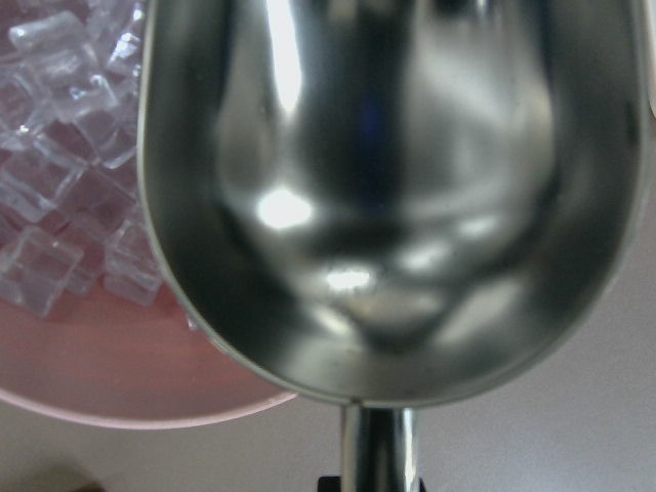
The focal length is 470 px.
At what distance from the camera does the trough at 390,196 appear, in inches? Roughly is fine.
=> Approx. 5 in.
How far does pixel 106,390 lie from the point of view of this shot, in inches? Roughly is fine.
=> Approx. 6 in.
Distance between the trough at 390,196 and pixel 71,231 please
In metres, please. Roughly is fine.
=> Approx. 0.13 m.
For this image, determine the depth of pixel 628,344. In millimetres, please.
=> Approx. 293 mm.
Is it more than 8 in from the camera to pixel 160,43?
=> Nope.
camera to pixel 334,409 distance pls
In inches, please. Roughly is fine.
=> Approx. 11 in.
